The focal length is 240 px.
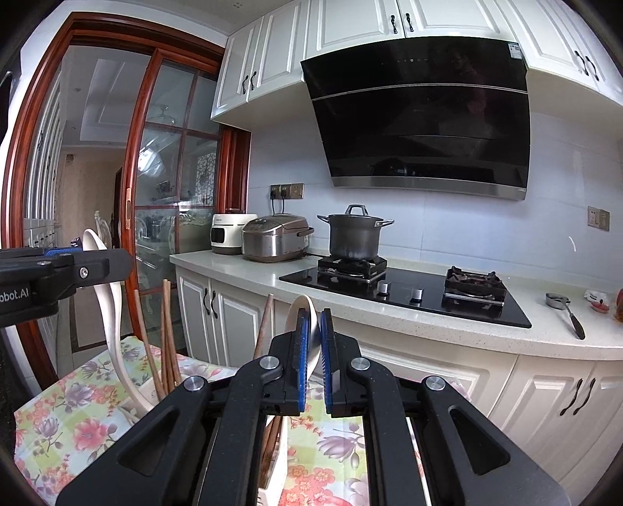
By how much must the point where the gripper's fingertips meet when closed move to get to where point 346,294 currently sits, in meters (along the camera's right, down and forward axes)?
(0.096, 0.070, 0.558)

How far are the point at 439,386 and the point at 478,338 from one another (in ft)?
1.647

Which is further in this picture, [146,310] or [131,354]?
[146,310]

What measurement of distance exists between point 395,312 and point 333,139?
2.587ft

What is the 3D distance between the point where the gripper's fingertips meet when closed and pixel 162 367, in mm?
194

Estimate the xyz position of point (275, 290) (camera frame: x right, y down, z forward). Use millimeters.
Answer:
(-118, 104, 739)

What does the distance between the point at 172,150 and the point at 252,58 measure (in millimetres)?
738

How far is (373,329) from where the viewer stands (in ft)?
1.923

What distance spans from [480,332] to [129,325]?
2656mm

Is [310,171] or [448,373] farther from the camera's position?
[310,171]

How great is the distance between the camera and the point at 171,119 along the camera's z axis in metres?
1.132

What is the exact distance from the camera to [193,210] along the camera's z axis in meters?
1.436

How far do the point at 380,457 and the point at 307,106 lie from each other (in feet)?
4.420

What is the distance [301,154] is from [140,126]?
0.987 m

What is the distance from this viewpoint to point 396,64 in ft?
2.082

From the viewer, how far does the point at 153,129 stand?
41.47 inches

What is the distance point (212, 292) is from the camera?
0.984 metres

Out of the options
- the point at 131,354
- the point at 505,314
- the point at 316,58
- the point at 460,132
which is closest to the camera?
the point at 131,354

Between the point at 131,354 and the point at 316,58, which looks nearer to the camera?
the point at 131,354

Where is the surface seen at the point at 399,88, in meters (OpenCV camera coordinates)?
(0.324, -0.634, 0.697)

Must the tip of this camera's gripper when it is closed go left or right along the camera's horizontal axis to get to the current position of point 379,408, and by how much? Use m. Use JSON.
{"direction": "right", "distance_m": 0.018}

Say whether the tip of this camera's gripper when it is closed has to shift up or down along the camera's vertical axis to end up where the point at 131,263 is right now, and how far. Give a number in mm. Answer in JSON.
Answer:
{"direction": "up", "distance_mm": 33}

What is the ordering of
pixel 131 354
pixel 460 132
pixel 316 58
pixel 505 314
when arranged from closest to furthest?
pixel 131 354
pixel 505 314
pixel 460 132
pixel 316 58

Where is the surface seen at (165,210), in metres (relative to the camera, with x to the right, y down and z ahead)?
(-0.906, -0.288, 1.255)

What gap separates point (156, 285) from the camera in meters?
1.270

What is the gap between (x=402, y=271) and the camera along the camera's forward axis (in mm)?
971

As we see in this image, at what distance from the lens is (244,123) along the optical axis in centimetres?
134.4
